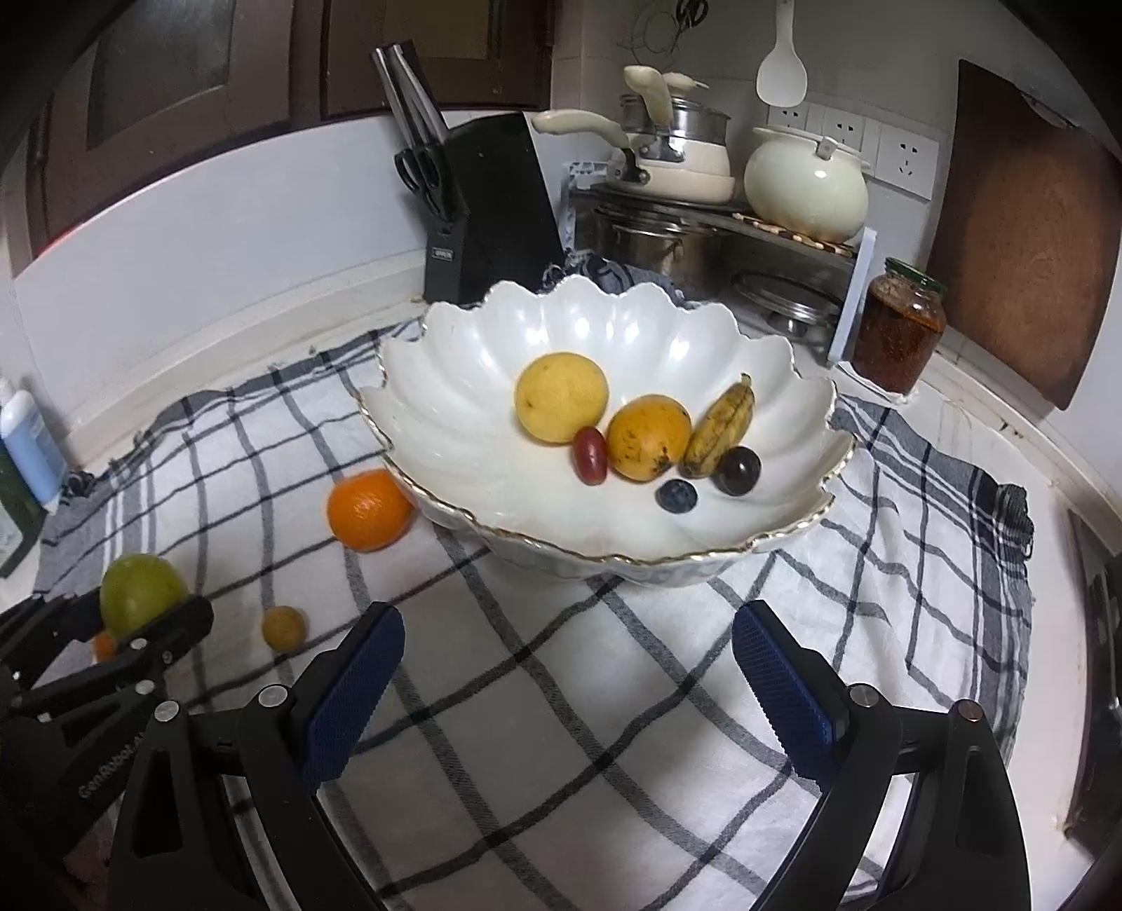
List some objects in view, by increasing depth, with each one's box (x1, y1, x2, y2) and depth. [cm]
- small brown longan: [261, 605, 307, 654]; 16.3 cm
- yellow round fruit: [607, 395, 691, 482]; 23.2 cm
- blueberry: [656, 479, 698, 514]; 23.3 cm
- dark purple grape: [713, 446, 761, 497]; 23.4 cm
- yellow round fruit: [515, 352, 609, 444]; 24.0 cm
- ripe banana: [680, 374, 755, 479]; 25.4 cm
- white scalloped bowl: [362, 276, 854, 586]; 27.5 cm
- glass sauce jar: [851, 258, 947, 394]; 33.0 cm
- black knife block: [421, 113, 564, 306]; 41.1 cm

